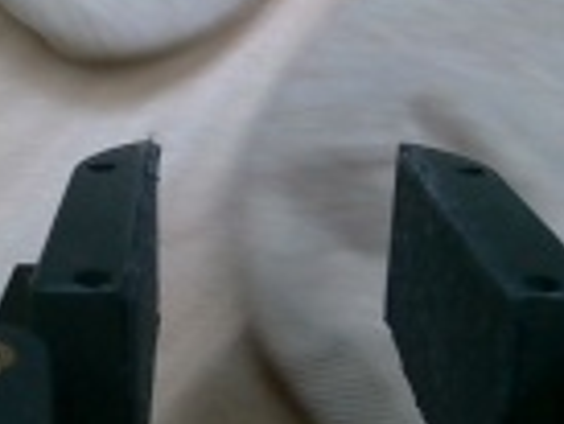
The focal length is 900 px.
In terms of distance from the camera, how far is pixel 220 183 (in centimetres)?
14.0

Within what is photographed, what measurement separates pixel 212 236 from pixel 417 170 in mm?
47

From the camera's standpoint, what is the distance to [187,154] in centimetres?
14.2

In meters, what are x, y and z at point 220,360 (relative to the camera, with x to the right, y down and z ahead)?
(-0.009, 0.021, 0.128)

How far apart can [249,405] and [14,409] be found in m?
0.066

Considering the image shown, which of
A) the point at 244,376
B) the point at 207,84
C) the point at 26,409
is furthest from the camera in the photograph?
the point at 207,84

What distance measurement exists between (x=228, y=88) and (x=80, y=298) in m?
0.080

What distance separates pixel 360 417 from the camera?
12.6 centimetres

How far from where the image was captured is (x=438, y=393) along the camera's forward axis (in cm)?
9.0

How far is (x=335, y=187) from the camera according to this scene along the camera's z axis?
142mm

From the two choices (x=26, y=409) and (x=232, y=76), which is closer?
(x=26, y=409)

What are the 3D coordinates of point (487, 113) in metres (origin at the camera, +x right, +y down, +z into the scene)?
(0.033, -0.016, 0.150)

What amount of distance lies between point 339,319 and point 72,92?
0.187ft

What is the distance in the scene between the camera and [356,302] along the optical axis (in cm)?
13.4

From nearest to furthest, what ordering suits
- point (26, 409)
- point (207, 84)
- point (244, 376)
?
point (26, 409)
point (244, 376)
point (207, 84)

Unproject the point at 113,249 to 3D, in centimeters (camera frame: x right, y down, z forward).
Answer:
(-1.5, 0.3, 7.9)

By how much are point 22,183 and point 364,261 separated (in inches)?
2.13

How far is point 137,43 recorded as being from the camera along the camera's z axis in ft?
0.493

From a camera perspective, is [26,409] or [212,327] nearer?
[26,409]

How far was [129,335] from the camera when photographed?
75 millimetres

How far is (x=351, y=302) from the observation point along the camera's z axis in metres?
0.134

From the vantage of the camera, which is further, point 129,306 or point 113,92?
point 113,92
